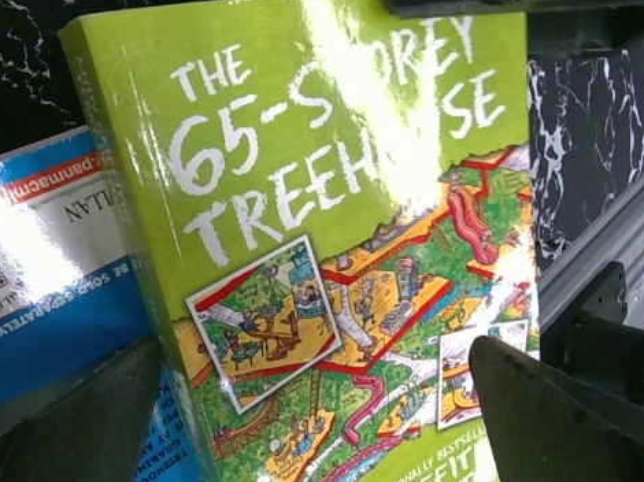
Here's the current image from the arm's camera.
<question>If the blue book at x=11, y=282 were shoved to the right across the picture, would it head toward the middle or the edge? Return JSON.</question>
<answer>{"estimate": "the middle"}</answer>
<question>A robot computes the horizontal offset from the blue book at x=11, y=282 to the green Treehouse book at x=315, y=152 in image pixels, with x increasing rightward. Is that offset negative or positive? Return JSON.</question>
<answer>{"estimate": "positive"}</answer>
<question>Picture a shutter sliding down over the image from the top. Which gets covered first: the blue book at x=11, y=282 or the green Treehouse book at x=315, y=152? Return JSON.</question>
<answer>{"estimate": "the green Treehouse book"}</answer>
